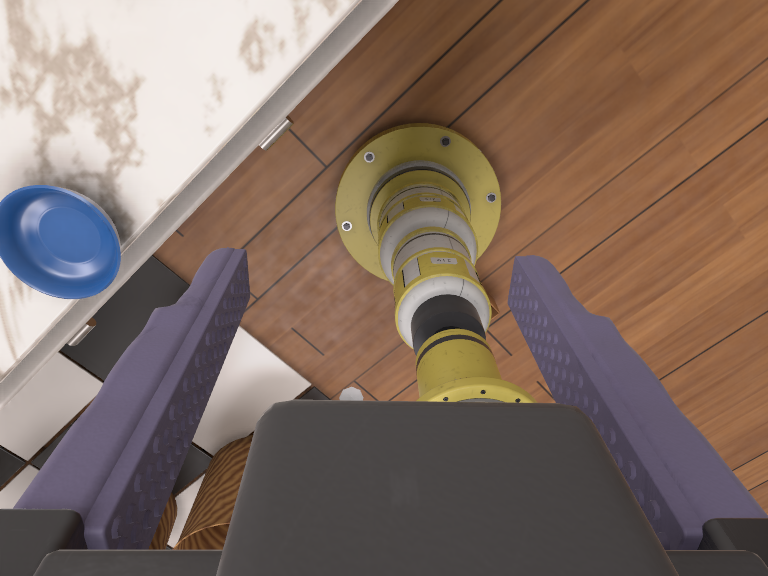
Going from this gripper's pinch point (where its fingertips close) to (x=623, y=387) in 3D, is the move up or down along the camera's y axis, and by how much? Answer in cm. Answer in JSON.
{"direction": "down", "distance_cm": 2.3}

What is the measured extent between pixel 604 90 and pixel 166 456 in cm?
141.2

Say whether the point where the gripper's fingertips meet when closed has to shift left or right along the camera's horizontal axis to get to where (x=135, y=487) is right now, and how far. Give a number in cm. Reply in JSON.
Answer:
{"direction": "left", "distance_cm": 3.8}

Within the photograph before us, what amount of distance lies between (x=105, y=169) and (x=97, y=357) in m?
1.334

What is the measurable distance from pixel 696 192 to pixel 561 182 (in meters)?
0.359

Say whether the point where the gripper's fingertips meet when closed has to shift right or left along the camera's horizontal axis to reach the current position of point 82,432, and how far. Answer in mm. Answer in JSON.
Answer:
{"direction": "left", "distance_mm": 49}

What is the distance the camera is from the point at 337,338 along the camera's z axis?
159.0 cm

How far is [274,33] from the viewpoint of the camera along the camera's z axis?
0.399m

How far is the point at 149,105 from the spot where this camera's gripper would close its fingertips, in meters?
0.339

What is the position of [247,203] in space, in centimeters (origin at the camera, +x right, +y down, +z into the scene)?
(-35.2, -21.8, 139.8)

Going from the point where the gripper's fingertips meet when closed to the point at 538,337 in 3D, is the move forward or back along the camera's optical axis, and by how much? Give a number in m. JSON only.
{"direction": "back", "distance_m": 0.028}

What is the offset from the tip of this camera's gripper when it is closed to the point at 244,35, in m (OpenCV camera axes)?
(-0.102, -0.182, 0.231)

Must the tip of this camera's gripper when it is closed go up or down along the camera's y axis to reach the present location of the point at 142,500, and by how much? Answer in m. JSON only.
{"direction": "down", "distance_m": 0.037}

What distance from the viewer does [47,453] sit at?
1751mm

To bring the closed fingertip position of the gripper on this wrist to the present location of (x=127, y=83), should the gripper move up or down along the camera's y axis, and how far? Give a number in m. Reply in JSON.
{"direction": "up", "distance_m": 0.152}

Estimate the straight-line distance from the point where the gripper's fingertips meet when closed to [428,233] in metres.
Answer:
0.869

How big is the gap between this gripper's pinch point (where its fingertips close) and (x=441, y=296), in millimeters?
683

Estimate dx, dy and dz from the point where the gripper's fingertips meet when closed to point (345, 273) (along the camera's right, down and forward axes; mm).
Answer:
(-105, -36, 1326)

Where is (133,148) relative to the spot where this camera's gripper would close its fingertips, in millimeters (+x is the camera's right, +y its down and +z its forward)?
(-200, -108, 266)

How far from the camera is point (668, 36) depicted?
1.241 m
